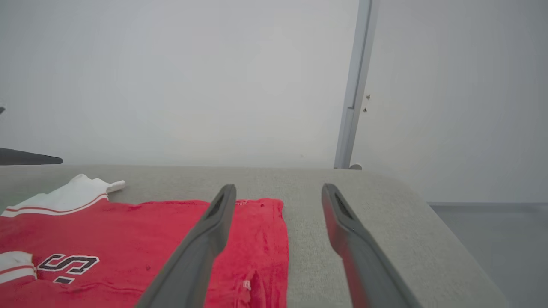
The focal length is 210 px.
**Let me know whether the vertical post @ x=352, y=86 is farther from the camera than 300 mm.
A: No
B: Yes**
B

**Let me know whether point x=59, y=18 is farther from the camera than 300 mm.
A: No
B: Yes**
B

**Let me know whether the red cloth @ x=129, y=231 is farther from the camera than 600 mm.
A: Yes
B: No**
B

